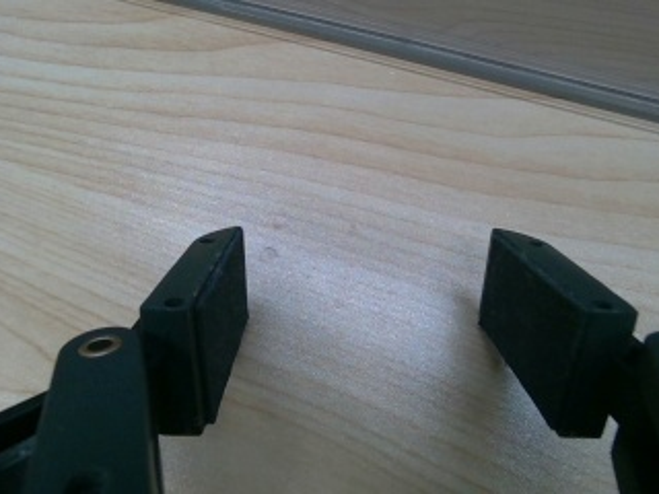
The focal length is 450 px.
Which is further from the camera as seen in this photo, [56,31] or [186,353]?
[56,31]

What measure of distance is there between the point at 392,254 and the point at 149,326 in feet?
0.226

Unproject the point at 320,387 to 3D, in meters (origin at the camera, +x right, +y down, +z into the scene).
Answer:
(-0.002, 0.032, 0.101)

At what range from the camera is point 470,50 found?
0.515 feet

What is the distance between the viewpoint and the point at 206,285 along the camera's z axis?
0.237 ft

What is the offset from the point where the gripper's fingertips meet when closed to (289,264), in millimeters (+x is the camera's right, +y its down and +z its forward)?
(-19, -2, 4)

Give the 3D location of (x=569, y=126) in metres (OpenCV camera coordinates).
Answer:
(0.076, -0.038, 0.141)

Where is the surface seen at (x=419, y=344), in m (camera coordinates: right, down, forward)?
(0.021, 0.023, 0.107)

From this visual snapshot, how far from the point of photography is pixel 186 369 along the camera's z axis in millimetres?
66

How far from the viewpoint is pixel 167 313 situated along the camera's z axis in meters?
0.065

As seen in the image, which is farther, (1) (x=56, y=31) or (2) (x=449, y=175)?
(1) (x=56, y=31)

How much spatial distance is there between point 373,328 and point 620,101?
116 mm

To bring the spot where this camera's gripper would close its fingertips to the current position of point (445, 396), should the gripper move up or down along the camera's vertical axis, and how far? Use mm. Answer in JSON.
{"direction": "down", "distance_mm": 27}

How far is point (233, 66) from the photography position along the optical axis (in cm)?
15.3

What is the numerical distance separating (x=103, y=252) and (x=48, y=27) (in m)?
0.102

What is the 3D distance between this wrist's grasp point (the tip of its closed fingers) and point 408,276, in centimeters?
1.2

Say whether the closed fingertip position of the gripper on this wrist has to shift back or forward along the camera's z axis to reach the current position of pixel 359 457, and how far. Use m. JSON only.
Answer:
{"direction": "back", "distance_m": 0.018}

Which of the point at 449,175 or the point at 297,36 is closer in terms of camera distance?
the point at 449,175

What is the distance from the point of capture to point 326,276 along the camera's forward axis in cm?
11.5

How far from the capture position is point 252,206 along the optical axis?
125mm

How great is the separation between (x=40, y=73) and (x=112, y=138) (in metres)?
0.043

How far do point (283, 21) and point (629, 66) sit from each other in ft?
0.404

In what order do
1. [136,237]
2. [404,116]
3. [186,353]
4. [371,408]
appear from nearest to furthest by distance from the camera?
[186,353]
[371,408]
[136,237]
[404,116]

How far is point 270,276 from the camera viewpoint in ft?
0.376

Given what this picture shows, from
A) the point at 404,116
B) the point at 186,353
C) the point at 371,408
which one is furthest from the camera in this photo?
the point at 404,116

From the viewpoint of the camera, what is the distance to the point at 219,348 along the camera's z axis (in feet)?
0.249

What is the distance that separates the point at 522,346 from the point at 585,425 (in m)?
0.016
